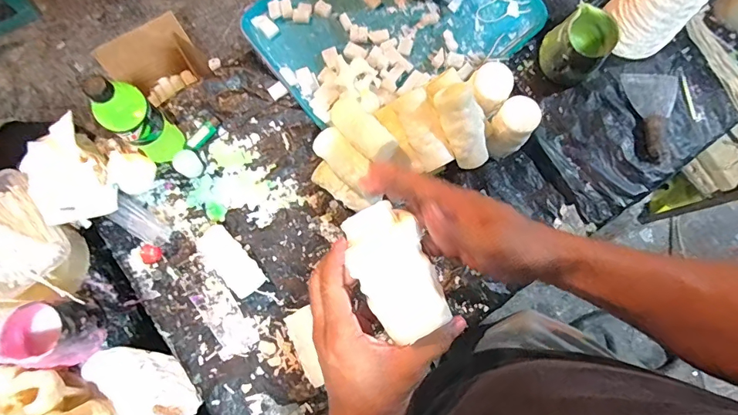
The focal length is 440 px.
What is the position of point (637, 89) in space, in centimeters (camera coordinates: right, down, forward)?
(46.7, -20.6, 76.0)

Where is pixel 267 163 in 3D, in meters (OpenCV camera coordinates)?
(-0.172, -0.074, 0.739)

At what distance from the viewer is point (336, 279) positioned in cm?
36.4

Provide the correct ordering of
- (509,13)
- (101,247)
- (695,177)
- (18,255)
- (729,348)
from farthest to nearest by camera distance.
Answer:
(695,177) → (509,13) → (101,247) → (18,255) → (729,348)

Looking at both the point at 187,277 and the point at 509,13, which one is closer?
the point at 187,277

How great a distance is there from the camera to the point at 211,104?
0.749 m

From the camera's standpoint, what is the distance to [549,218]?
716 mm

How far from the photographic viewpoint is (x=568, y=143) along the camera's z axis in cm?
74.3

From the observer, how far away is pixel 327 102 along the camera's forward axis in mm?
743

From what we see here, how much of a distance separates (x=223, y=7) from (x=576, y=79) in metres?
1.434

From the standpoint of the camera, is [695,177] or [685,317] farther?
[695,177]

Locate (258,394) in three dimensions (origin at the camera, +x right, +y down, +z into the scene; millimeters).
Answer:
(-168, 284, 662)

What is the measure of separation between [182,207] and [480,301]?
506mm

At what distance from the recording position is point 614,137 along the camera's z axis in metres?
0.743

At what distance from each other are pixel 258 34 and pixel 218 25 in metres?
1.031

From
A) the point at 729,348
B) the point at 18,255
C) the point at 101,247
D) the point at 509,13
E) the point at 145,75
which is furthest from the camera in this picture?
the point at 145,75

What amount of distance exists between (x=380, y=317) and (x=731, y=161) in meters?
1.151

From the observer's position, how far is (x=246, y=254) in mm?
686

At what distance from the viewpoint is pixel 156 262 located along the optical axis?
2.288ft

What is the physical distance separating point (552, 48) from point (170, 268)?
713mm

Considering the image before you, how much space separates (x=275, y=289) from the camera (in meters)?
0.692

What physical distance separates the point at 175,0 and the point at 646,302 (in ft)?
6.244

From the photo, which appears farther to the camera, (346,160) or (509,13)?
(509,13)
